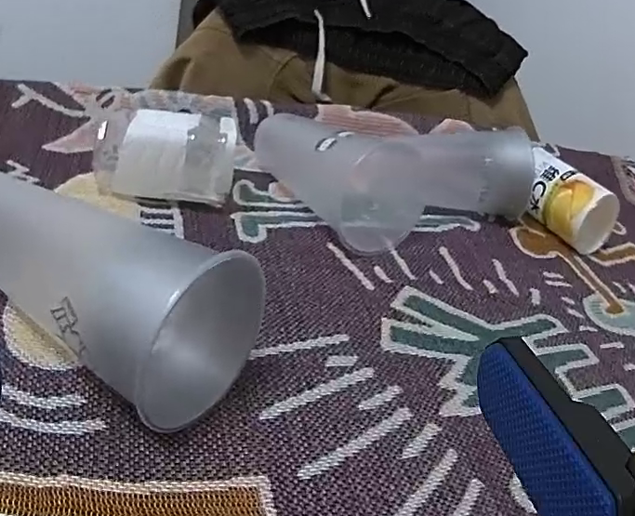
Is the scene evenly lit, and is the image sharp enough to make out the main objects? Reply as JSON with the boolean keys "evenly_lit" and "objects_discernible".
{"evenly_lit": true, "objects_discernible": true}

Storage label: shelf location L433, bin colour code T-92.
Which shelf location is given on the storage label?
The shelf location on the label is L433.

Find the real distance, not the image one, between the patterned purple cloth seen at [324, 457] and the frosted grey cup seen at [111, 282]. [millimetres] Roughly is fine.
128 mm

Could you work out the distance between the spot at pixel [391, 1] and the spot at pixel [466, 248]? [millimetres] Roughly is fine.
508 mm

Is the spot at pixel [475, 29] located more distant from the camera compared to the frosted grey cup seen at [111, 282]? Reply YES or NO.
YES

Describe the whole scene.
Several translucent and frosted cups or containers lie on their sides on a surface covered by a patterned woven cloth. A small white and yellow printed container lies at the right, and a blue and black gripper part enters from the lower right. Brown and black fabric with a white drawstring is visible behind the surface, against a pale wall.

Along the viewing direction, how far away is the patterned purple cloth seen at [324, 457]? [millimetres] Roughly is fine.
261 mm

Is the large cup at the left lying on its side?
Yes, the large cup at the left is lying on its side.

